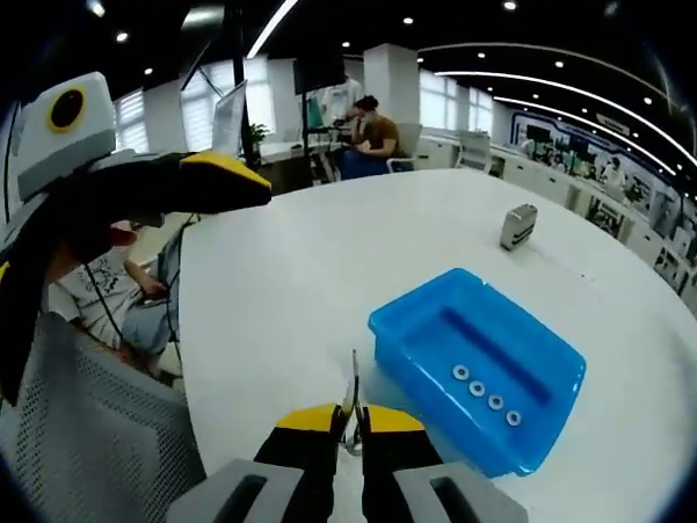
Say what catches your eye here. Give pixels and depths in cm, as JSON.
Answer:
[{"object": "blue container", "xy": [520, 436], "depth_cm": 12.1}]

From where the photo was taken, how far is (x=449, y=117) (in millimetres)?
4584

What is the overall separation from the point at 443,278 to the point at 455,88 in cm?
624.2

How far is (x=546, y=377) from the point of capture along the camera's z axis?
14.8 cm

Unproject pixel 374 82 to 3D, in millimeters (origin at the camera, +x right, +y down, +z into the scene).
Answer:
(405, -2935, 3212)

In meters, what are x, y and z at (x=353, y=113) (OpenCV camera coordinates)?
(0.044, -1.466, 2.097)

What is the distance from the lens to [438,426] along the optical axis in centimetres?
14.4

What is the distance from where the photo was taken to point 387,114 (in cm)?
326.6

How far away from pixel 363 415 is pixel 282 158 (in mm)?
2109

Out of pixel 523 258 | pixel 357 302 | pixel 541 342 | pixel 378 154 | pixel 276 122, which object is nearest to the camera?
pixel 541 342

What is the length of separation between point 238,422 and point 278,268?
0.221 metres

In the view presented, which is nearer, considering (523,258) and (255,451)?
(255,451)

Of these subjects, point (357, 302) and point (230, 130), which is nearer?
point (357, 302)

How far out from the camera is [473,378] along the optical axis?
177 millimetres

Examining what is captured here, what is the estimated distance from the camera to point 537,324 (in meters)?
0.160

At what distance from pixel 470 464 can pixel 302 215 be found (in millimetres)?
498

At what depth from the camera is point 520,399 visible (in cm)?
15.0

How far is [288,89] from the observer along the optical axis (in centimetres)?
337.0
